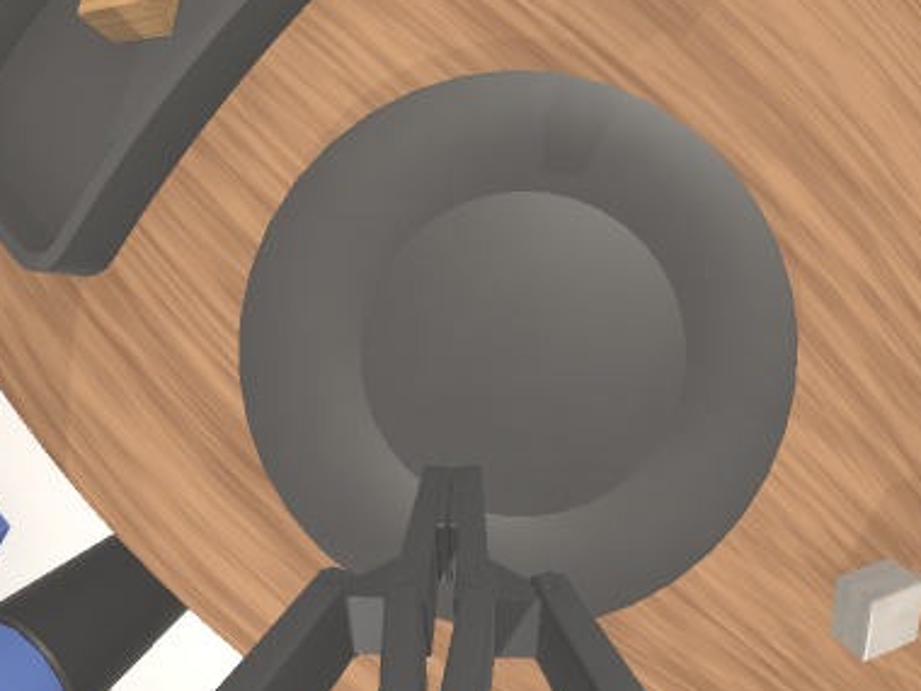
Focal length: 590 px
To aim directly at the block at (878, 609), the end effector must shift, in its own camera frame, down.
The camera sees the tray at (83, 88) at a depth of 24 cm.
Moving straight along its axis, the tool tip reaches the level of the surface at (212, 246) after 11 cm.
Relative to the gripper, the block at (878, 609) is on the right.
